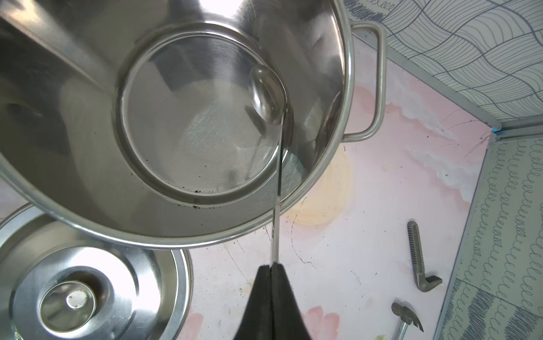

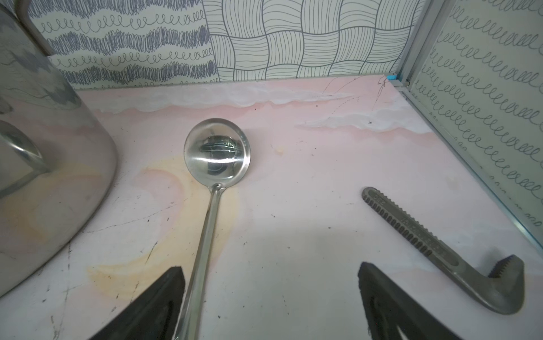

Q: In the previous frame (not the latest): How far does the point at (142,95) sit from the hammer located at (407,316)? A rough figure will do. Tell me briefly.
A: The distance separating the hammer located at (407,316) and the point at (142,95) is roughly 562 millimeters.
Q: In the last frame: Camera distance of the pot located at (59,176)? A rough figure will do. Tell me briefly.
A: The pot located at (59,176) appears at a camera distance of 166 millimeters.
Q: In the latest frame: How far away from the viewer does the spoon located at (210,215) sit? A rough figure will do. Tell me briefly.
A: The spoon located at (210,215) lies at roughly 197 millimeters from the camera.
